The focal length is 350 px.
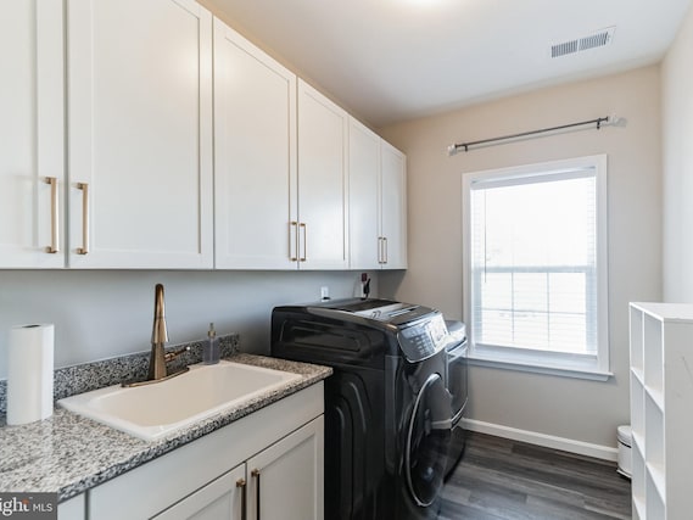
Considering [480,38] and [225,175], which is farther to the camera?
[480,38]

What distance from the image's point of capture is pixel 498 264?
8.98 ft

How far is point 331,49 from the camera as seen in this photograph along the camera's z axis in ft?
6.98

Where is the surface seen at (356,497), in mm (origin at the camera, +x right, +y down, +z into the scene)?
(46, 1025, 1492)

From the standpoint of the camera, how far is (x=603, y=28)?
1.86 metres

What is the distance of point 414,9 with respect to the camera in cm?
176

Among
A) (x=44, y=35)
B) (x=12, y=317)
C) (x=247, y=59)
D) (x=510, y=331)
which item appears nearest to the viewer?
(x=44, y=35)

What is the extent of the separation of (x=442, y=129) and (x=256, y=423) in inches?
107

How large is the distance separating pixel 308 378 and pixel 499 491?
154cm

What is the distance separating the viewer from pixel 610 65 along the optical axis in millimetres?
2209

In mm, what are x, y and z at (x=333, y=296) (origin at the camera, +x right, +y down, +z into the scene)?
(-97, 283, 2686)

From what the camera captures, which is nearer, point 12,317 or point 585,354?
point 12,317

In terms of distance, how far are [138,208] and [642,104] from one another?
2982 millimetres

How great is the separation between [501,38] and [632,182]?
1.31m

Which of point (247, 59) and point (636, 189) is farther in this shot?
point (636, 189)

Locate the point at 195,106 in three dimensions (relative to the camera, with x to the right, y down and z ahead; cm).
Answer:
(-56, -58, 133)

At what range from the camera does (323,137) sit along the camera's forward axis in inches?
80.0

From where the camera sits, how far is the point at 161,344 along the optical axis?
55.2 inches

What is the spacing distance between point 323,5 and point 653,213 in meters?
2.39

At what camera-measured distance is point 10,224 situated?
2.94 ft

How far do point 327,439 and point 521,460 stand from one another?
1604 mm

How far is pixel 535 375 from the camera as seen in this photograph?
2539 millimetres

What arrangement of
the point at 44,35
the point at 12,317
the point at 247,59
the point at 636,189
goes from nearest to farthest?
the point at 44,35, the point at 12,317, the point at 247,59, the point at 636,189
